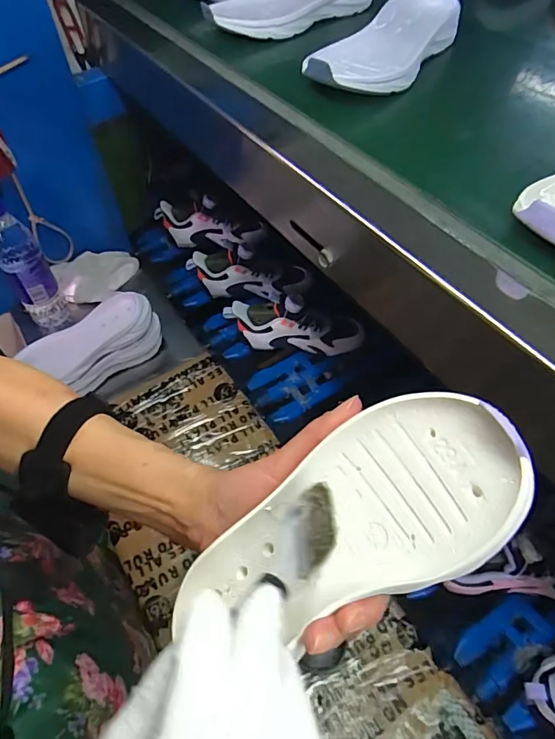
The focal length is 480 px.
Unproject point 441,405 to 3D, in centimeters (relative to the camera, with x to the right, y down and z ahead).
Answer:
(7.6, 1.6, 23.1)

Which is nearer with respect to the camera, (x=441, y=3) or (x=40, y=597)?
(x=40, y=597)

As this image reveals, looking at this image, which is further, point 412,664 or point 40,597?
point 412,664

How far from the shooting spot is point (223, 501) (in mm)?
287

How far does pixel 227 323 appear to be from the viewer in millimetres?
786

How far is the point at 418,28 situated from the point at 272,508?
0.486 meters

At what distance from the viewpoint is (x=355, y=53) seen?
456 mm

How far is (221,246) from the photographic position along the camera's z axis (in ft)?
2.959

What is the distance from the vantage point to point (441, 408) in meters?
0.232

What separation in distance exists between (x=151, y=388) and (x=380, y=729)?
0.479 meters

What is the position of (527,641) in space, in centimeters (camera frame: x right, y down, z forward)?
(27.0, 29.5, 55.7)

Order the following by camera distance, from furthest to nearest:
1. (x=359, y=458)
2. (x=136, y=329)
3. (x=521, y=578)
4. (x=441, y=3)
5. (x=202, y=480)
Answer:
(x=136, y=329)
(x=521, y=578)
(x=441, y=3)
(x=202, y=480)
(x=359, y=458)

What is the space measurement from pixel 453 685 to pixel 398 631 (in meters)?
0.066

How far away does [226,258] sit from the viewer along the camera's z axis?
789mm

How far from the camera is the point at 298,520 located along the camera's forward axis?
0.801 ft

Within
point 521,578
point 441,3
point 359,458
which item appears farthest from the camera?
point 521,578

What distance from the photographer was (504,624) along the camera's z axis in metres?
0.571

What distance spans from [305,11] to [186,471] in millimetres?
500

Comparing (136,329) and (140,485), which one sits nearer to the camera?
(140,485)

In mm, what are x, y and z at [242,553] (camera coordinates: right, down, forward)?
(-20, 102, 271)

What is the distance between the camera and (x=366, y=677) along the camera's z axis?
0.509 meters

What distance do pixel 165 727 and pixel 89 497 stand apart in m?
0.178

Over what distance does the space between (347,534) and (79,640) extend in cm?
23.6
